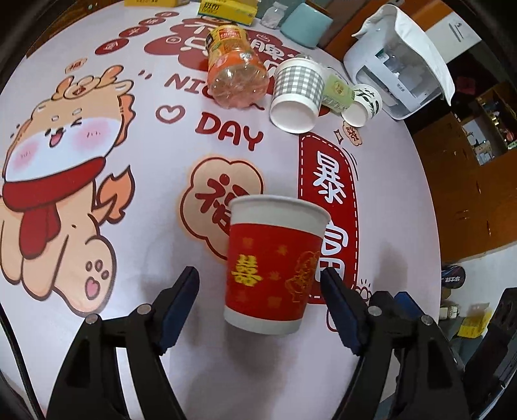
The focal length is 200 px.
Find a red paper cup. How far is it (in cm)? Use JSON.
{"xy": [271, 265], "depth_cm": 10.3}
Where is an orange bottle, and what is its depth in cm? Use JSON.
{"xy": [236, 68], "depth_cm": 14.6}
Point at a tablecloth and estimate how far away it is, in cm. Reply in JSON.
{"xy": [155, 155], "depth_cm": 15.0}
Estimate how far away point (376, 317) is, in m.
0.07
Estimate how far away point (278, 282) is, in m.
0.10
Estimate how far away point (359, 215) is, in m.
0.24
